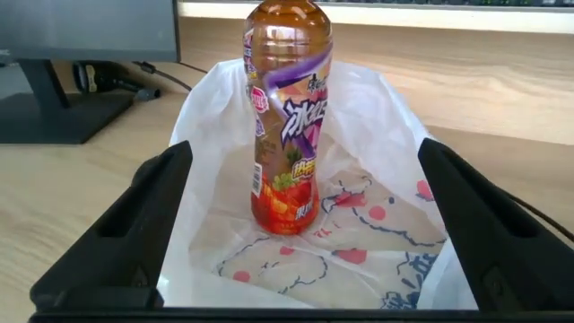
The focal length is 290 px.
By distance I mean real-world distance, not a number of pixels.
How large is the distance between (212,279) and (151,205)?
0.519 ft

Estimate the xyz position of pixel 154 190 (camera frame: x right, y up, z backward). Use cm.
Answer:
(-4.0, -0.9, -9.0)

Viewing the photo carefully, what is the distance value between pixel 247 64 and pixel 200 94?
0.261ft

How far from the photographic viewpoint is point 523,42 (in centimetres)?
38.5

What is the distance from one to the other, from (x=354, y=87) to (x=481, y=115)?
290 millimetres

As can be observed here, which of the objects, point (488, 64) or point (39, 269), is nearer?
point (39, 269)

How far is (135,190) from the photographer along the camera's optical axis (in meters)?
0.088

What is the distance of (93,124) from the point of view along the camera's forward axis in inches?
17.83

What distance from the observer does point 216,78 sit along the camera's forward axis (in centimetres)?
28.3

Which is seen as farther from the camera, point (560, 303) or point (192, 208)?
point (192, 208)

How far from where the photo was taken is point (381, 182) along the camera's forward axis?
0.304 meters

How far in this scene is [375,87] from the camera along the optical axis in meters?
0.268

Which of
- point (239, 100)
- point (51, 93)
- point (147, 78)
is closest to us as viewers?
point (239, 100)

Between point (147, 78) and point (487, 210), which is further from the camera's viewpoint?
point (147, 78)

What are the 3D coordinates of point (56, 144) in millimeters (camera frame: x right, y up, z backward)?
(-338, 24, -428)

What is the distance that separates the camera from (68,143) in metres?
0.422

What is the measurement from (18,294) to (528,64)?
2.006 ft

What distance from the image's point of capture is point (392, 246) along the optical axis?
26.2 cm

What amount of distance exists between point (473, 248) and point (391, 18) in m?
0.315

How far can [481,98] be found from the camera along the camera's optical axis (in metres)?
0.435

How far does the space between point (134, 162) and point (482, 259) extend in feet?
1.306

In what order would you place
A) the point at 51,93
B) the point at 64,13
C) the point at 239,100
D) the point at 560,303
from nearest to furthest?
the point at 560,303 < the point at 239,100 < the point at 64,13 < the point at 51,93

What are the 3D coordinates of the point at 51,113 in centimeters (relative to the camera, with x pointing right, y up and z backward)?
(-39.5, 7.9, -49.1)
